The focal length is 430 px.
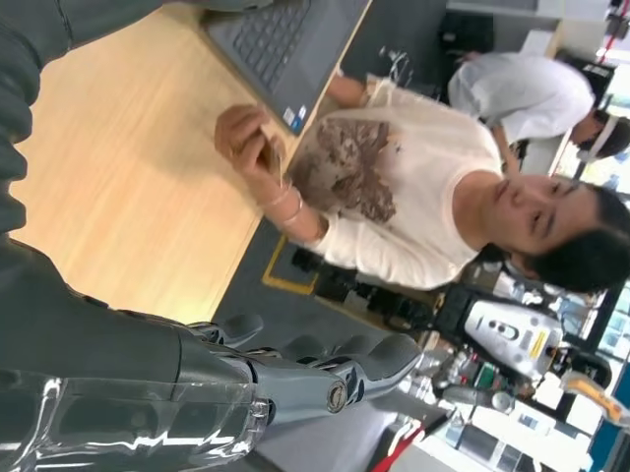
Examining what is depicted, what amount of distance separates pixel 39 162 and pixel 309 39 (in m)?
0.35

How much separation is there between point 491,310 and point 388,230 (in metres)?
1.29

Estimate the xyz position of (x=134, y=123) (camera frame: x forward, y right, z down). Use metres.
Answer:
(0.434, -0.186, -0.116)

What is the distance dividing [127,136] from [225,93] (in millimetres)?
134

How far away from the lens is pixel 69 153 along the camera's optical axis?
0.39 meters

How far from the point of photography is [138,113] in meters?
0.43

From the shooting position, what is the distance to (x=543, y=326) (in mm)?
1861

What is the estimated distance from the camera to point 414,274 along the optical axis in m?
0.90

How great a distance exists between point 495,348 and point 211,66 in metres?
1.84

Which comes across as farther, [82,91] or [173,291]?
[173,291]

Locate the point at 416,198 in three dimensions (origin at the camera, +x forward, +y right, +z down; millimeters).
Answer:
(860, 205, -76)

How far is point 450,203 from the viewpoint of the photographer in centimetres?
84.5

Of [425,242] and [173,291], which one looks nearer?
[173,291]

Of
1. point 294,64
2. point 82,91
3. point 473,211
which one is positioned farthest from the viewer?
point 473,211

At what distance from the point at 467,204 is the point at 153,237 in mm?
589

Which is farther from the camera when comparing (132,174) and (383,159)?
(383,159)

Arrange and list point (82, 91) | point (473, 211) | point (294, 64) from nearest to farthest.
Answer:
point (82, 91) → point (294, 64) → point (473, 211)

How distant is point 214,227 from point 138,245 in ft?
0.38

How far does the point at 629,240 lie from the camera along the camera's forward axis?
2.188 feet

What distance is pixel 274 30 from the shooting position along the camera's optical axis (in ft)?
1.64

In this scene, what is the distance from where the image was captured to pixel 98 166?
0.42 meters

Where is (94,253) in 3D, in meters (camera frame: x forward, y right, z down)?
(0.457, -0.241, 0.019)

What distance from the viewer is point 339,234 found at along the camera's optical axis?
0.82 m
